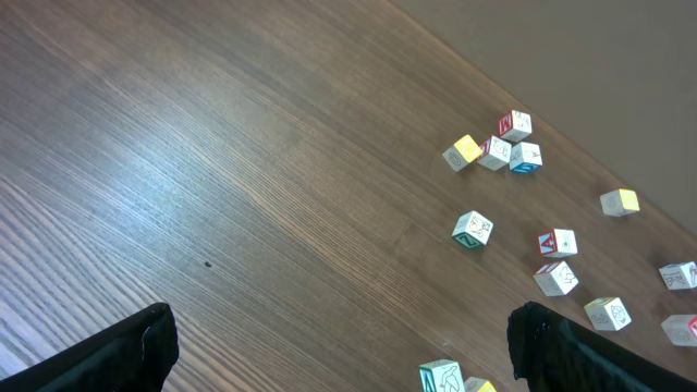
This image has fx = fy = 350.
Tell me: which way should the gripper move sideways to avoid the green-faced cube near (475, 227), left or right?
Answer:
Left
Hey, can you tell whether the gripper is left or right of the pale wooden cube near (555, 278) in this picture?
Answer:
Left
